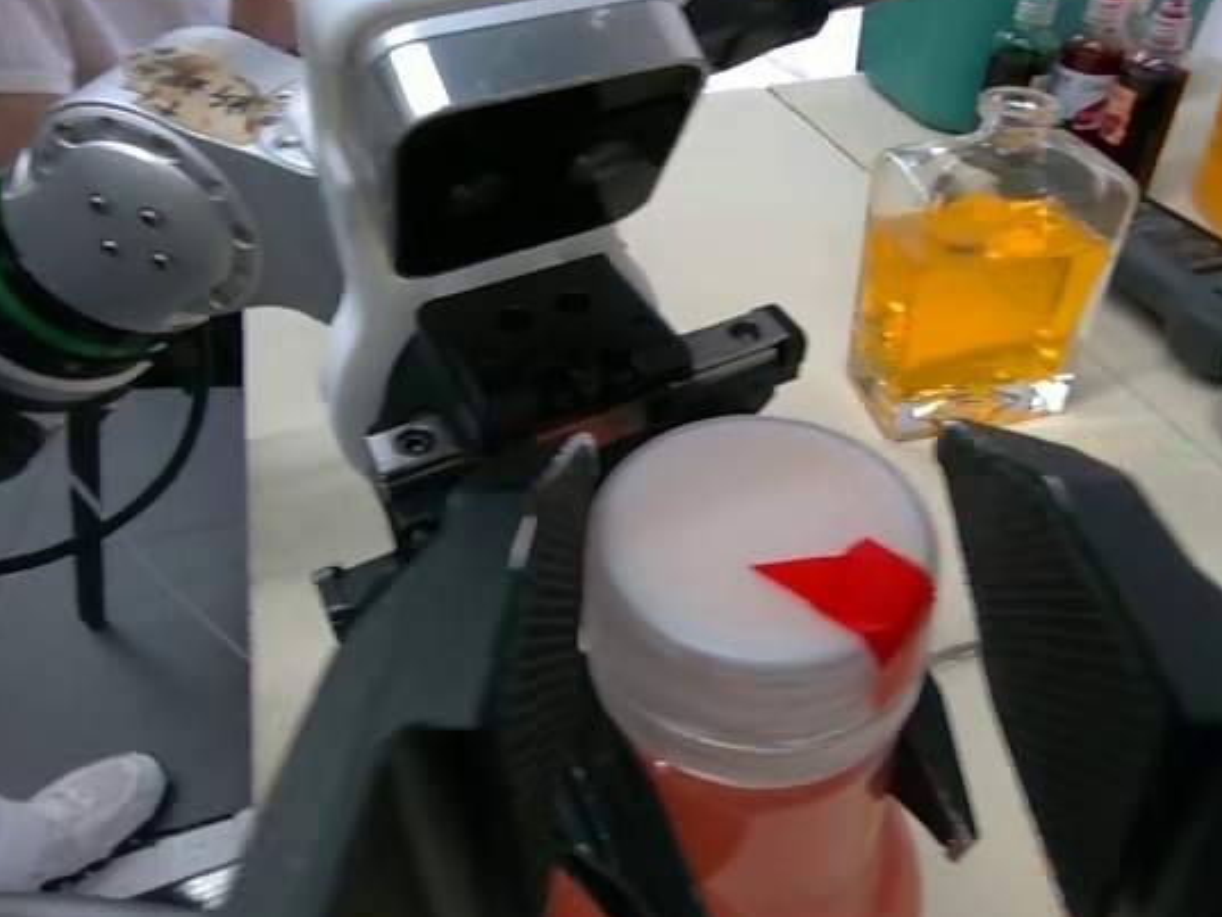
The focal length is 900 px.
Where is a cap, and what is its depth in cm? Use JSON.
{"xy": [752, 588], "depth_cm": 9.2}
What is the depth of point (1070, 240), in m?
0.349
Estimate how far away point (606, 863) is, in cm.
10.0
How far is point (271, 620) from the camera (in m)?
0.306
